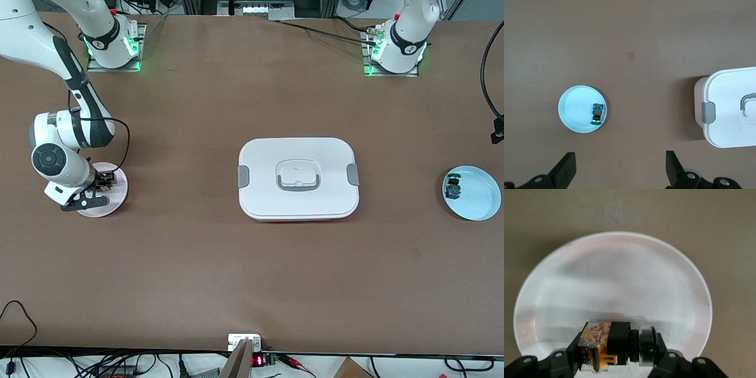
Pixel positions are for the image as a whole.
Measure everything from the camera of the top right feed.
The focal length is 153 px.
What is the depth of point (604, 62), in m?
0.57
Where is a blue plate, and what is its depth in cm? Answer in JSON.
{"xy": [576, 114], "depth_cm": 59.2}
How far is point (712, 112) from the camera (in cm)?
44.1
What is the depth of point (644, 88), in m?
0.58
